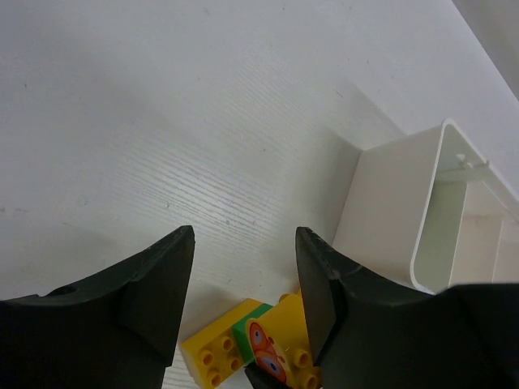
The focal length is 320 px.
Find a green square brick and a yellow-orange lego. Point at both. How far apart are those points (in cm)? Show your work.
Green square brick: pixel (238, 328), depth ≈ 21.1 cm
Yellow-orange lego: pixel (212, 352), depth ≈ 20.3 cm
Offset across the image ≈ 2.1 cm
Depth offset = 21.1 − 20.3 = 0.8 cm
Distance = √(offset across the image² + depth offset²) = √(2.1² + 0.8²) = 2.2 cm
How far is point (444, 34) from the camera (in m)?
0.44
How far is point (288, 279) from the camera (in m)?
0.27
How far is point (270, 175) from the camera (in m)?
0.27
